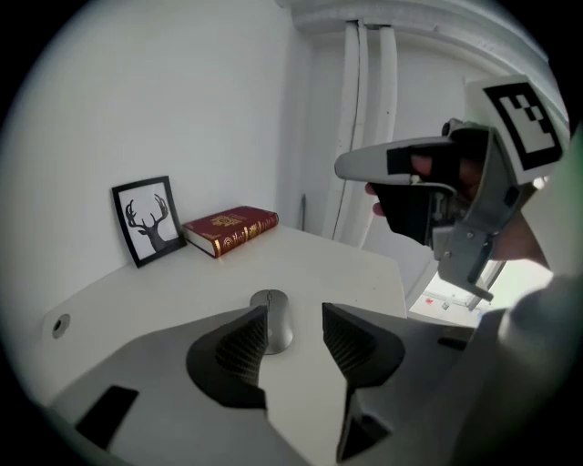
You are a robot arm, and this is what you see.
Q1. Give me the range from the camera to the mouse. I need it in m.
A1. Estimated at 0.174 meters.

